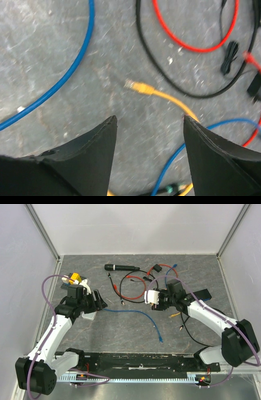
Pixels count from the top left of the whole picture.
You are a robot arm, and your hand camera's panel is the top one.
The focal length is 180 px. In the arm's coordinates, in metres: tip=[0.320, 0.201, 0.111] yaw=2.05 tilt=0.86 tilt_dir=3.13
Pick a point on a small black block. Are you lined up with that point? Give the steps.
Small black block: at (260, 86)
Where the gripper would land if lowered vertically: (114, 101)
Offset right in the picture: about 0.292 m
Offset up in the picture: about 0.008 m
Picture right, in the arm's axes = (cos(yaw), sin(yaw)) = (cos(2.05), sin(2.05)) = (-0.461, 0.887)
Picture up, in the arm's axes = (-sin(yaw), cos(yaw)) = (-0.887, -0.461)
Move = offset right * picture right + offset up * picture up = 0.292 * (-0.461, 0.887) + 0.008 * (-0.887, -0.461) = (-0.142, 0.255) m
New position = tip + move = (0.320, 0.201) + (-0.142, 0.255) = (0.178, 0.456) m
Distance to move = sqrt((-0.142)^2 + 0.255^2) = 0.292 m
Lined up (within 0.02 m)? 0.292 >= 0.02, so no
